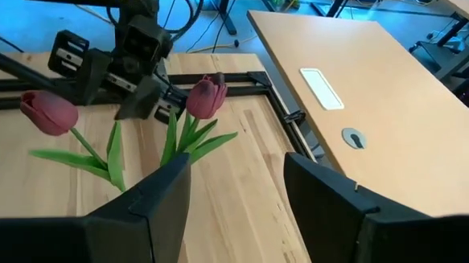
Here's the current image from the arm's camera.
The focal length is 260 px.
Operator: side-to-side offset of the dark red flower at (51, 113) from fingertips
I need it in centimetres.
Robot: left by 15.4 centimetres
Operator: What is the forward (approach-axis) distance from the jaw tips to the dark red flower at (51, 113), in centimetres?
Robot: 11.7 centimetres
